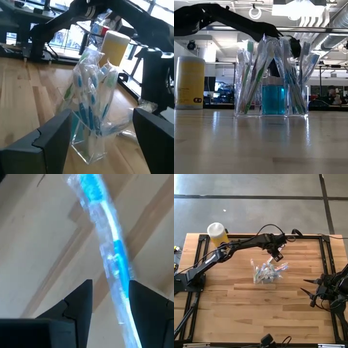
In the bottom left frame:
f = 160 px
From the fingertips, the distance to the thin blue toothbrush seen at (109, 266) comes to 1.2 inches.
